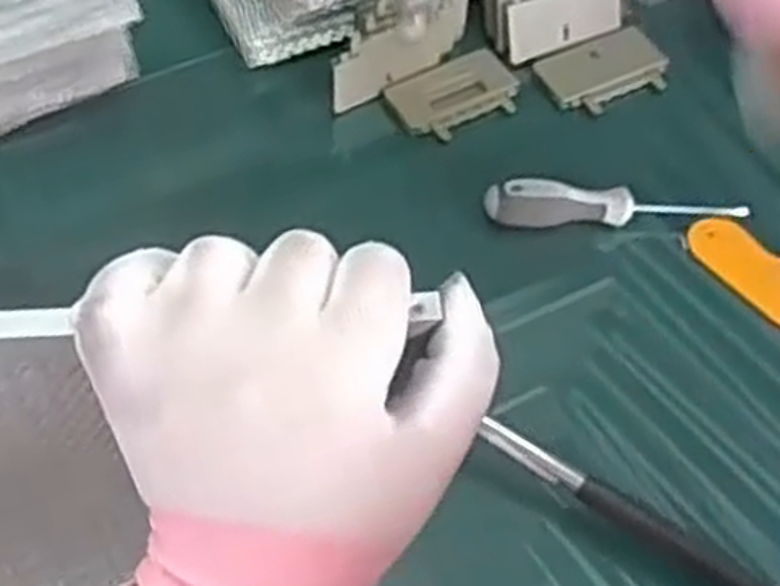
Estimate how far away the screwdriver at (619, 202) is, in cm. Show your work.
Edge pixels: (484, 207), (747, 207)
Actual span across the view ≈ 16.4 cm
Apparent span = 747 − 484 = 263 px
Focal length ≈ 1110 px
Depth = focal length × actual span ÷ apparent span = 1110 × 16.4 ÷ 263 = 69.2 cm
